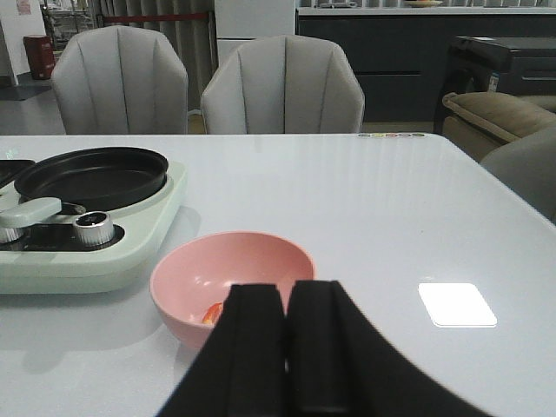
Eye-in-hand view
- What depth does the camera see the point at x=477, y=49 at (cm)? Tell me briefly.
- Depth: 187.5 centimeters.
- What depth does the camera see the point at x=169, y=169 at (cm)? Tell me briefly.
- Depth: 55.1 centimeters.
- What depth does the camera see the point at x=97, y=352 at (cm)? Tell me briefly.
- Depth: 35.1 centimeters.
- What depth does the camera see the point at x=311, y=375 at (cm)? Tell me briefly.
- Depth: 8.3 centimeters.
